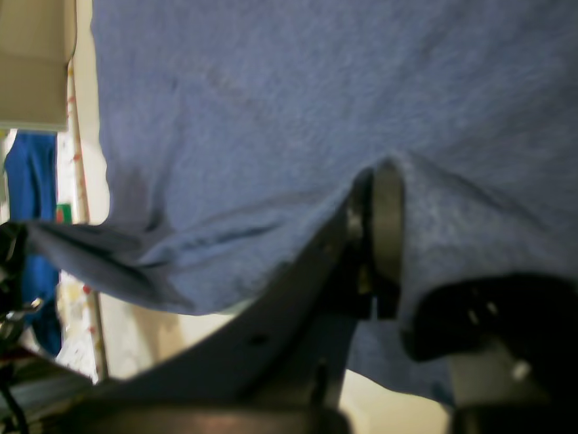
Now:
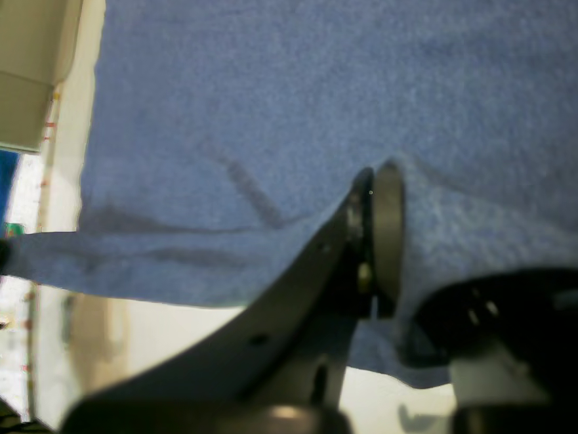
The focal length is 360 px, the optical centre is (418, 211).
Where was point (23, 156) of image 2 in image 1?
[57, 139]
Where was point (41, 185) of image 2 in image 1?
[73, 159]
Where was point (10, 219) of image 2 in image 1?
[58, 201]
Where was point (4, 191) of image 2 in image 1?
[51, 179]
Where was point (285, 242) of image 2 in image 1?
[269, 130]
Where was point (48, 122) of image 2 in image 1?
[68, 98]
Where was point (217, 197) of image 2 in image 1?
[207, 112]
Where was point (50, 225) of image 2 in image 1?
[88, 195]
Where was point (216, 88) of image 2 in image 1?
[188, 2]
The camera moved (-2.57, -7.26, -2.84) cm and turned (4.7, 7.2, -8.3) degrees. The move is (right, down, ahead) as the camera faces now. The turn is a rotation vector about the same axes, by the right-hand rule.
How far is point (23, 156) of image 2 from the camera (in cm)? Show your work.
Match in image 1: (57, 139)
Lens distortion: too large to triangulate
Estimated depth ≈ 50.4 cm
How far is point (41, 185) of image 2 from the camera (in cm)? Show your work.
Match in image 1: (73, 159)
Lens distortion: too large to triangulate
Estimated depth ≈ 46.8 cm
